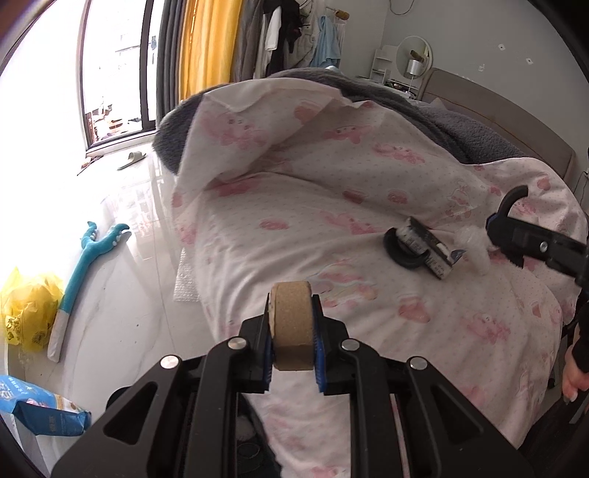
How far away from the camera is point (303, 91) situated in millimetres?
223

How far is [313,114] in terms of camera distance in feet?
0.798

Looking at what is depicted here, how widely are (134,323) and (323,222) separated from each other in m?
0.635

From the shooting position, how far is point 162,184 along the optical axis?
1057 millimetres

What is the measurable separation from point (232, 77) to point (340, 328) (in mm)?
1992

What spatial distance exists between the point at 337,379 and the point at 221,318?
7.51 inches

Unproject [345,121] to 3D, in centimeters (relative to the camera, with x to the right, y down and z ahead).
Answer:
(7.4, -17.2, 28.1)

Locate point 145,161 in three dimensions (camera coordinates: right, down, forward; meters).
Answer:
(-1.023, -0.571, 1.253)

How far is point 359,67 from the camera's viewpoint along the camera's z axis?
1857mm

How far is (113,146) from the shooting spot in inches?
53.69

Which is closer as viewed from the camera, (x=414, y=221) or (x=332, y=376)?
(x=332, y=376)

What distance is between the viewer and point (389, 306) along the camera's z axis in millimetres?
169

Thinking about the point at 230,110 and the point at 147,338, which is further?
the point at 147,338

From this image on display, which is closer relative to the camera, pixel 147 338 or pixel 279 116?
pixel 279 116

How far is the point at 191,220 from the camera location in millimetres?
314

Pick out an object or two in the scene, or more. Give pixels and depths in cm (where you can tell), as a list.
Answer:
- blue package (40, 411)
- blue toy stick (86, 268)
- yellow plastic bag (27, 305)
- black ring (403, 252)
- pink-print bedsheet (331, 205): 28.1 cm
- brown cardboard tape core (292, 327): 8.9 cm

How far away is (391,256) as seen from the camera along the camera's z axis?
0.216 meters

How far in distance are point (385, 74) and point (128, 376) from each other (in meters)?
2.981
